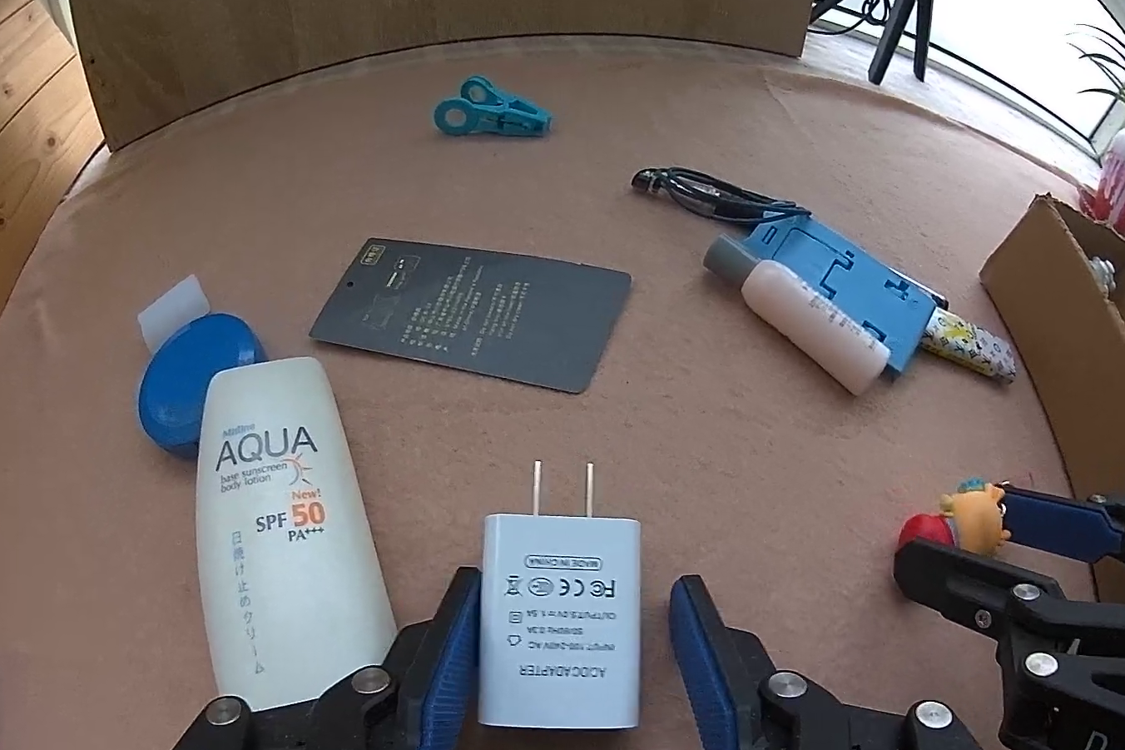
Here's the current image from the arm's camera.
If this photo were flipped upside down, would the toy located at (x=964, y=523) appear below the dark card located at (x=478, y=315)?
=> No
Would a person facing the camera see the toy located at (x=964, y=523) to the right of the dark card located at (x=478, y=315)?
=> No
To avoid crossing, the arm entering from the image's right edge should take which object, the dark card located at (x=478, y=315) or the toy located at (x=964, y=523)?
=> The toy
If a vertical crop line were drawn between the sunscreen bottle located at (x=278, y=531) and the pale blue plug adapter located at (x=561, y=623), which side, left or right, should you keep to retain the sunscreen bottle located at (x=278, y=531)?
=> Left
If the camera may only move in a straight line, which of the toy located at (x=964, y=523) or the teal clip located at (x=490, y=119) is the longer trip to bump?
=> The teal clip
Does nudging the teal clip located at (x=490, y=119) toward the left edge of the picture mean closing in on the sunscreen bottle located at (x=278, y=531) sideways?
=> Yes
